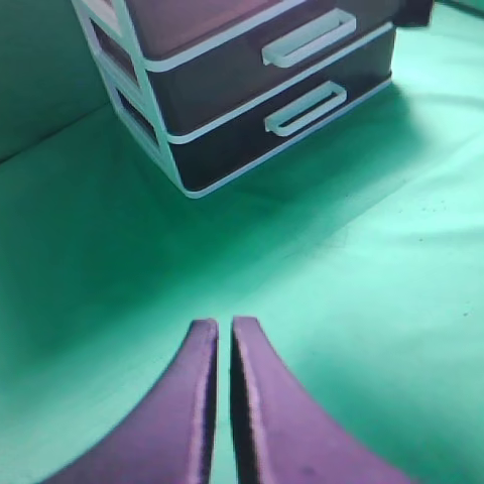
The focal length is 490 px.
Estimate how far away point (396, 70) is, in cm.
69.5
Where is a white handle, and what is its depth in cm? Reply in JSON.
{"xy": [319, 34], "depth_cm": 52.5}
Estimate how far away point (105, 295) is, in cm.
54.4
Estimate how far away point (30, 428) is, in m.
0.468
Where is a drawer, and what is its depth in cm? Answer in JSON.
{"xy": [207, 160], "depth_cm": 57.4}
